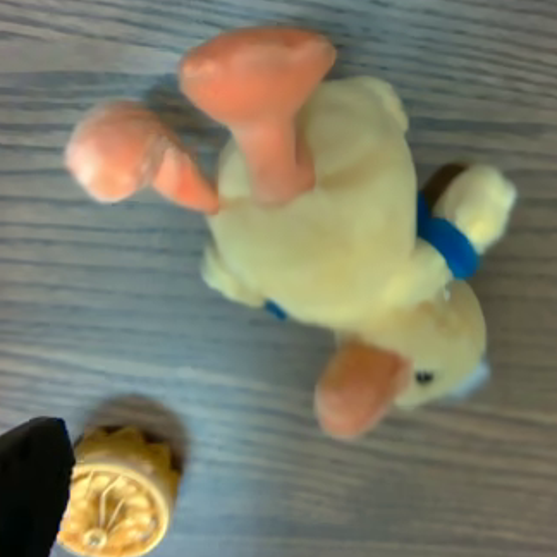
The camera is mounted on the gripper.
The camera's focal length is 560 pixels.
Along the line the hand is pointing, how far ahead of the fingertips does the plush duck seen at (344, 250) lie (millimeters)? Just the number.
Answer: 69
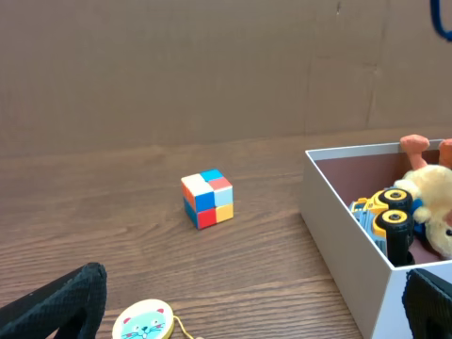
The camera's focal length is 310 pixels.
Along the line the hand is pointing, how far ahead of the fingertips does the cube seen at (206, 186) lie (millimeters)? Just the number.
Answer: 254
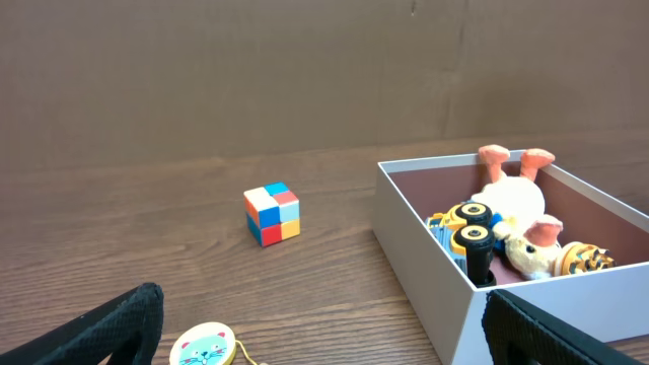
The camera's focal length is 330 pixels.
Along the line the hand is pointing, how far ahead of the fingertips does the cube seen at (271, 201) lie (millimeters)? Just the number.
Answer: 255
